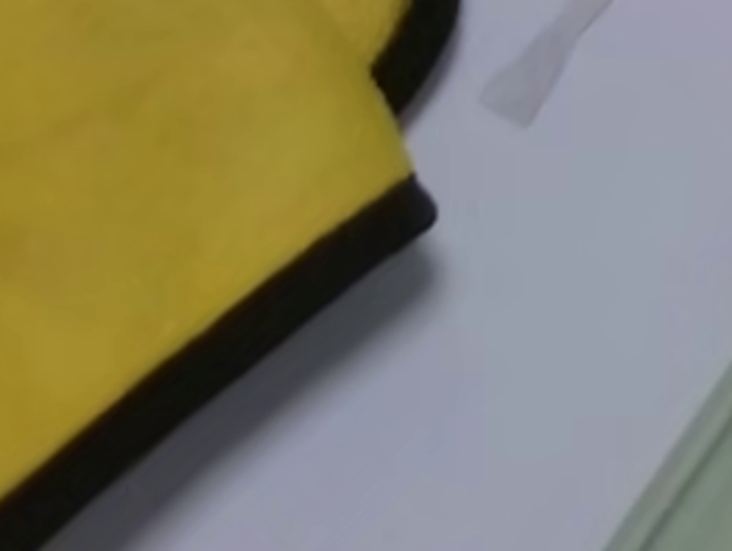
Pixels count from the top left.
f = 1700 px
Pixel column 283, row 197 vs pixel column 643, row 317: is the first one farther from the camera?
nope
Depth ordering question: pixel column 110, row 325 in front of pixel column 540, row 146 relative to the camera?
yep
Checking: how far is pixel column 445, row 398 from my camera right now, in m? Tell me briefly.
0.307 m.
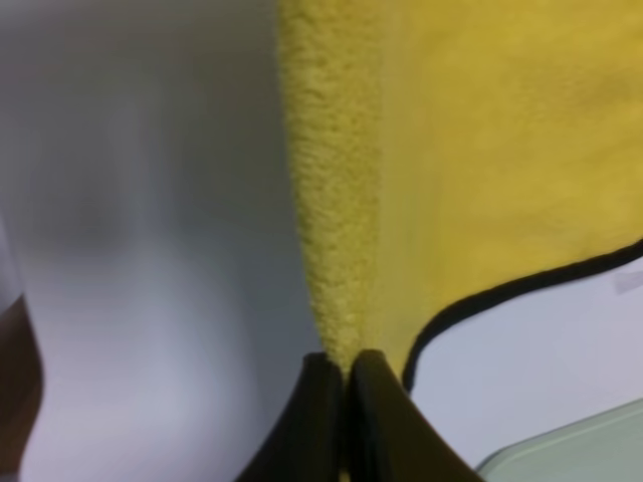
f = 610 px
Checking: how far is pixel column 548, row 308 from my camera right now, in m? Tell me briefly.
0.298 m.
